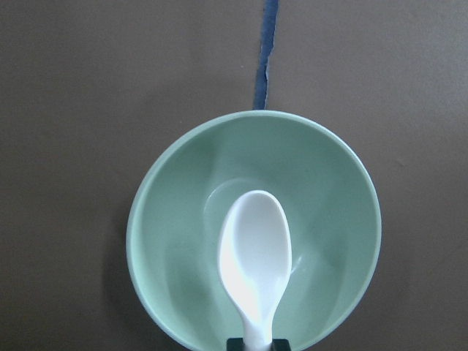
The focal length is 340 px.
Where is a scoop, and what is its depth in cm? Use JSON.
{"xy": [255, 256], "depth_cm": 17.1}
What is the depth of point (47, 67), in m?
0.207
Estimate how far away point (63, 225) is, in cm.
22.0
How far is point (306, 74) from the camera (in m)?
0.228
